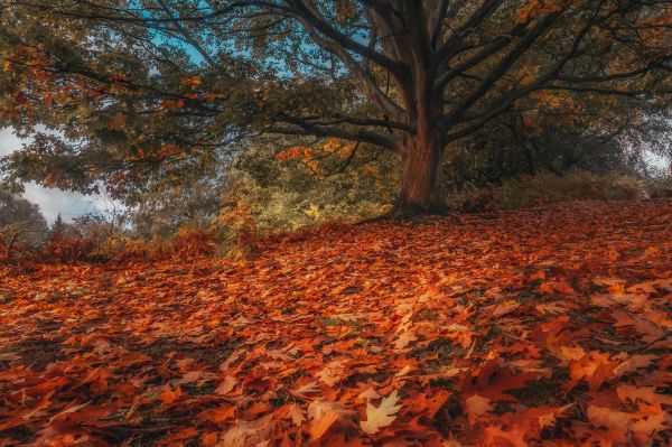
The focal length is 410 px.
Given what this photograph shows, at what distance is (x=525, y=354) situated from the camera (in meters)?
2.06

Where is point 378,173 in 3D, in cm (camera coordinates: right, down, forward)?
(144, -173, 1393)

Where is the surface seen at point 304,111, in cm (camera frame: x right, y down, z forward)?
(-64, -226, 821)

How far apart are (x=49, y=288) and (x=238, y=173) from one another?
12.7 meters

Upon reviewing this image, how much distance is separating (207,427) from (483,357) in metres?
1.40

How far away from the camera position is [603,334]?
222 cm

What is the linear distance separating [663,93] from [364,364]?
9605 millimetres

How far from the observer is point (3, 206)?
3008 centimetres

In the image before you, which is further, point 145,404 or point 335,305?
point 335,305

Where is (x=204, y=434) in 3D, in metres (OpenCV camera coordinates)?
(-0.57, 0.91, 1.75)

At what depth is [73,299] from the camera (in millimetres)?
5113

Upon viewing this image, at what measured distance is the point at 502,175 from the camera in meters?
14.9

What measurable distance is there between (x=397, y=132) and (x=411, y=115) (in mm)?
1544

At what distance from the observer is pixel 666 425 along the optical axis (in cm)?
139

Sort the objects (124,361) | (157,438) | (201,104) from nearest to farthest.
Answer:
(157,438) < (124,361) < (201,104)

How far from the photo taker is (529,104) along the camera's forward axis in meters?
11.8

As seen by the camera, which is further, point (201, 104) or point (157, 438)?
point (201, 104)

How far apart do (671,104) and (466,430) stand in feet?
58.6

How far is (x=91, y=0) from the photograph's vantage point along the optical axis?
7320 mm

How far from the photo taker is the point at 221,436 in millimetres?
1708

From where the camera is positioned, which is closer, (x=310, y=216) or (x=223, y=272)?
(x=223, y=272)

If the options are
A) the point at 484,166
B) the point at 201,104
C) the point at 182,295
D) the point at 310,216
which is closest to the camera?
the point at 182,295

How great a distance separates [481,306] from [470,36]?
7825 mm
